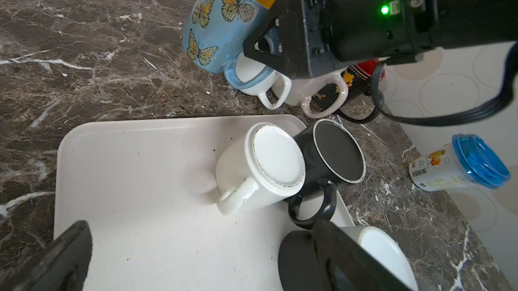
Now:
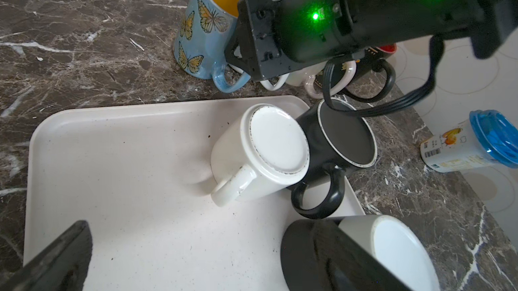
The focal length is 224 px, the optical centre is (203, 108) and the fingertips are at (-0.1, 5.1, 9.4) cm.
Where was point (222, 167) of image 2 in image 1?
[226, 179]
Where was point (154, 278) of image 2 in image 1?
[165, 279]
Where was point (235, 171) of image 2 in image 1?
[239, 183]
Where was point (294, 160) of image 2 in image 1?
[292, 174]
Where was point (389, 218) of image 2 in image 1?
[376, 230]
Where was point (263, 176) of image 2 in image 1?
[264, 188]
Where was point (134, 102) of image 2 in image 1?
[148, 117]
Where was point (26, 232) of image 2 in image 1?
[55, 231]
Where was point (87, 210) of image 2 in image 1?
[106, 214]
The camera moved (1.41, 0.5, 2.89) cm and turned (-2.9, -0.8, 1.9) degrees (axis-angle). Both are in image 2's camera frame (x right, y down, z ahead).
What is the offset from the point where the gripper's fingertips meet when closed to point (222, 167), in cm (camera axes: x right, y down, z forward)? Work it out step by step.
Same point in image 1: (226, 179)
Lens distortion: small
Without the rotation = (226, 179) rotated by (2.9, 0.8, -1.9) degrees = (231, 166)
Disparity in x = 231 − 222 = 9 px, too small to triangulate
Depth by eye ≈ 24.9 cm
Right of the camera ≈ 2.1 cm
Down from the camera ≈ 6.2 cm
Offset = (right, down, depth) − fingertips = (2.1, 6.2, 24.9) − (-0.1, 5.1, 9.4) = (2.2, 1.1, 15.5) cm
Between the fingers? no
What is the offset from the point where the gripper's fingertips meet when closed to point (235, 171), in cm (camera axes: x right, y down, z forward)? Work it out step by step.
Same point in image 1: (239, 183)
Lens distortion: small
Without the rotation = (239, 183) rotated by (2.9, 0.8, -1.9) degrees = (244, 169)
Disparity in x = 244 − 235 = 9 px, too small to triangulate
Depth by eye ≈ 22.7 cm
Right of the camera ≈ 3.2 cm
Down from the camera ≈ 6.0 cm
Offset = (right, down, depth) − fingertips = (3.2, 6.0, 22.7) − (-0.1, 5.1, 9.4) = (3.3, 0.9, 13.3) cm
Between the fingers? no
